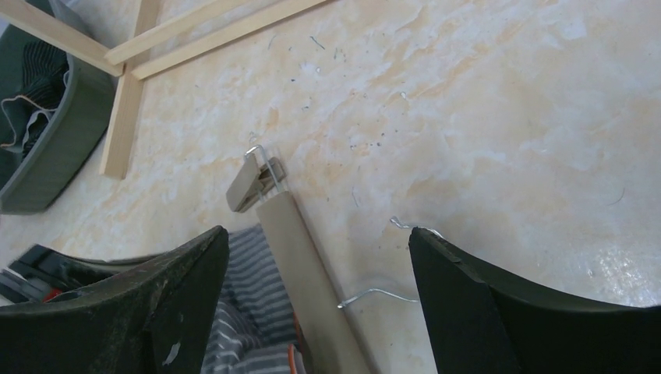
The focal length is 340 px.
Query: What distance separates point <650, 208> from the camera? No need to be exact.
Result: Close to 16 cm.
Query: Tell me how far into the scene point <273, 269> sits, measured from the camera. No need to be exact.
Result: I'd say 25 cm.
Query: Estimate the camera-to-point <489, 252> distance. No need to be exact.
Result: It's roughly 19 cm from the lens.
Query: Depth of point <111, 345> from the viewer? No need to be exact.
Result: 7 cm.
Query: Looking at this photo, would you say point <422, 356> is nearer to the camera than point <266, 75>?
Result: Yep
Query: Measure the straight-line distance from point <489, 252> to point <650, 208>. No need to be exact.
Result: Roughly 8 cm.
